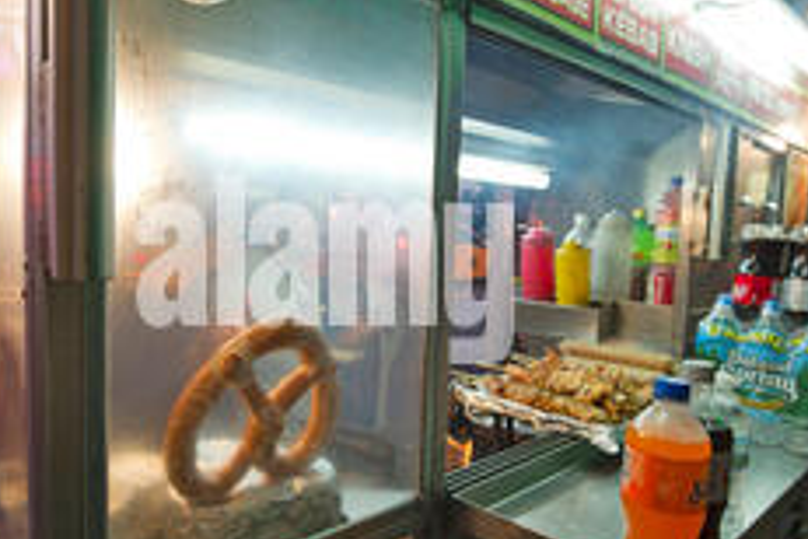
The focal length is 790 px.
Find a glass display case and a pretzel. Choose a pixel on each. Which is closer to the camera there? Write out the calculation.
Glass display case: at (260, 253), depth: about 87.0 cm
Pretzel: at (260, 411), depth: about 76.3 cm
Compare the depths: 76.3 < 87.0
Closer: pretzel
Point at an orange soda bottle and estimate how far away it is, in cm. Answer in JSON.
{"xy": [666, 488], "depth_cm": 73.9}
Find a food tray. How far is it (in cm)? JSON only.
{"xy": [536, 418], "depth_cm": 107.3}
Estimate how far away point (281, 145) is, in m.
0.84
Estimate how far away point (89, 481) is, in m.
0.58
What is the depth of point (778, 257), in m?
1.55
